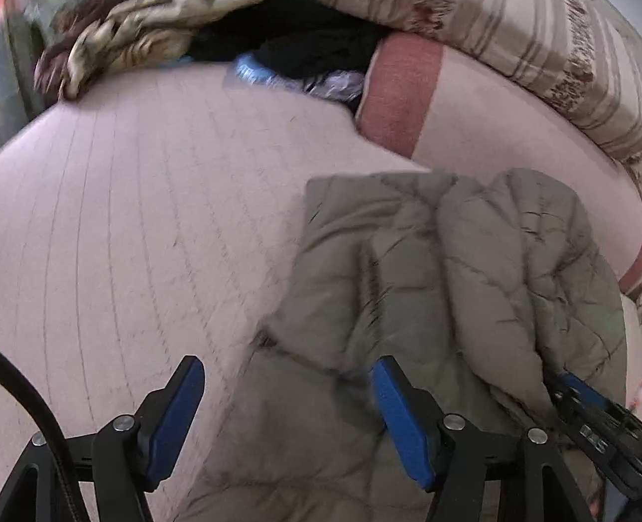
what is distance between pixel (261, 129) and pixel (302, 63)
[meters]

Approximately 0.197 meters.

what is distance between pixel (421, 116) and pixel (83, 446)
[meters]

Approximately 0.534 meters.

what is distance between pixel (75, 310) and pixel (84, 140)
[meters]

Approximately 0.270 meters.

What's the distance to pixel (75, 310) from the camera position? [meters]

Estimated at 0.180 meters.

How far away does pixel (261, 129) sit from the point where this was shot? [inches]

About 15.1 inches from the camera.

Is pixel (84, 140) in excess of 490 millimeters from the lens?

no

